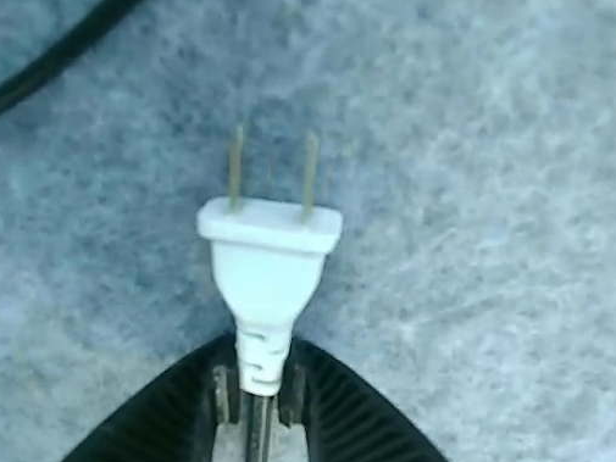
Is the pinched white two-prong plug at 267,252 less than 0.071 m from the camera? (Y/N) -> N.
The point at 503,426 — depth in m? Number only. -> 0.123
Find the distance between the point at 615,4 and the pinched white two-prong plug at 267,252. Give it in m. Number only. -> 0.068
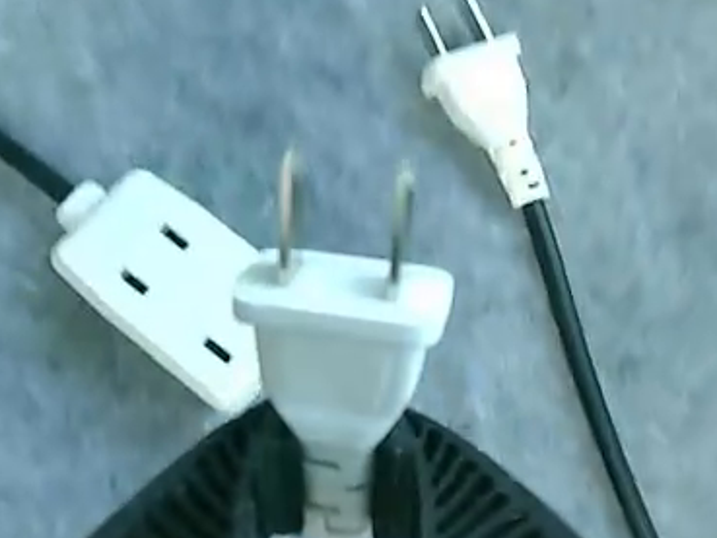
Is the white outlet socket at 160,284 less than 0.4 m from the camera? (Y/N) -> Y.
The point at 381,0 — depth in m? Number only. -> 0.217
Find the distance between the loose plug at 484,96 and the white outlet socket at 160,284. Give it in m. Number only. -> 0.086
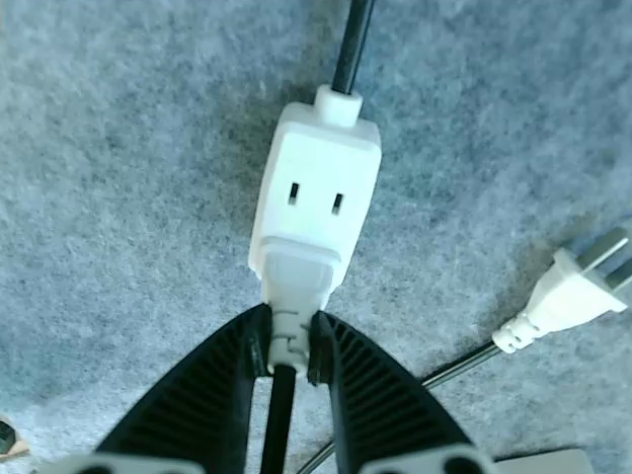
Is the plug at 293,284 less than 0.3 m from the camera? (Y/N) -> Y.
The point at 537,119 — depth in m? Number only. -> 0.114
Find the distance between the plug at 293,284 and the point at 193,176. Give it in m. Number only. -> 0.046
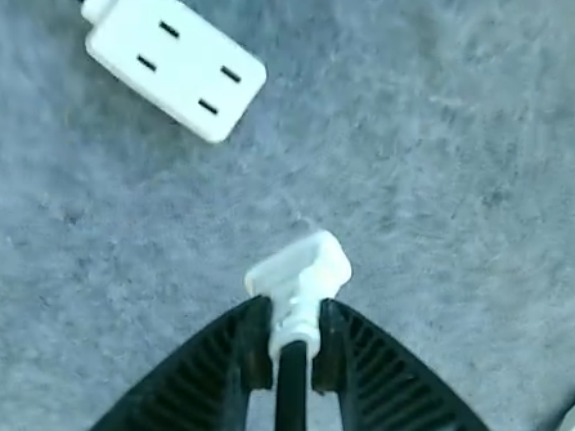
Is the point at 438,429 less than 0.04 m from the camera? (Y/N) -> N.
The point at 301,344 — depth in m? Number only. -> 0.118
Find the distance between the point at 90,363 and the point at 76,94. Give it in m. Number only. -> 0.091
